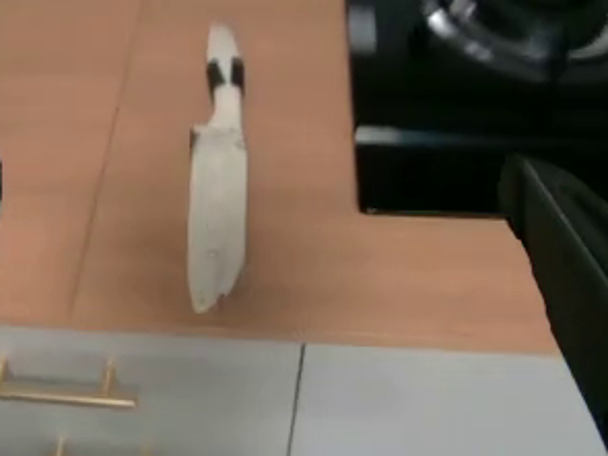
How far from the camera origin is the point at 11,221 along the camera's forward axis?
1.531 ft

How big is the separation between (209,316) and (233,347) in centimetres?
3.0

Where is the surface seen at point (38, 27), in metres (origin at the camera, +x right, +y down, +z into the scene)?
(-0.243, -0.183, 0.578)

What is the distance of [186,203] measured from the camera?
1.600 feet

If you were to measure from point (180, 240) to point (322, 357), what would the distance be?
128 mm

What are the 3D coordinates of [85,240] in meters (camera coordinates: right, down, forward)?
(-0.156, 0.009, 0.464)

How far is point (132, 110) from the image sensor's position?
0.532 m

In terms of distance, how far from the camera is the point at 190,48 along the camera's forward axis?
57.4cm

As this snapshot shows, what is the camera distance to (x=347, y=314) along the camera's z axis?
45.2 cm

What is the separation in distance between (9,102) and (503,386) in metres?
0.443

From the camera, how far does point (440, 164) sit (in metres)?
0.521

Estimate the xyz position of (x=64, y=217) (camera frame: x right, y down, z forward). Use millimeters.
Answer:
(-175, -7, 472)

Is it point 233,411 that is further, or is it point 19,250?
point 233,411

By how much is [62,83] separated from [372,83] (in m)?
0.259

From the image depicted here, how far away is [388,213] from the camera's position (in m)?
0.494

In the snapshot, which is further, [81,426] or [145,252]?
[81,426]

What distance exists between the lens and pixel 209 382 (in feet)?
1.774

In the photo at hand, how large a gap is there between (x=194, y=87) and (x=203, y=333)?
217 millimetres

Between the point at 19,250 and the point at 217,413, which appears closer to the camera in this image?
the point at 19,250

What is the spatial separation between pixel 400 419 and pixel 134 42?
1.322 ft

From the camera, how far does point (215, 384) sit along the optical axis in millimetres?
546
